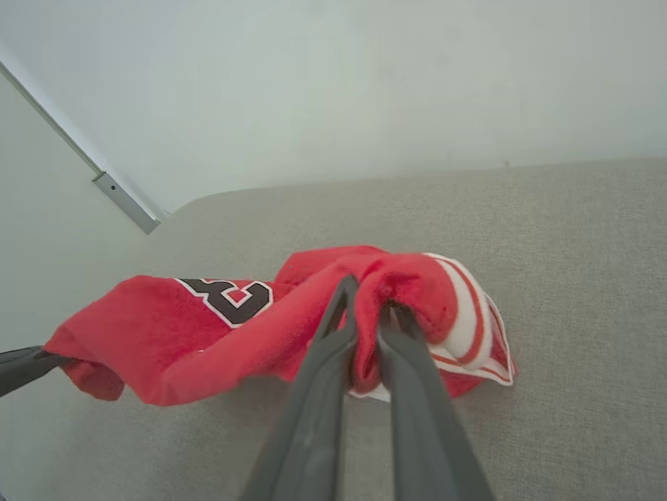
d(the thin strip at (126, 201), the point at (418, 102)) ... 835 millimetres.
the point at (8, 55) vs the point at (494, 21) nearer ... The point at (494, 21).
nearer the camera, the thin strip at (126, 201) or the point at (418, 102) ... The point at (418, 102).
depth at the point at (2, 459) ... 415 millimetres.
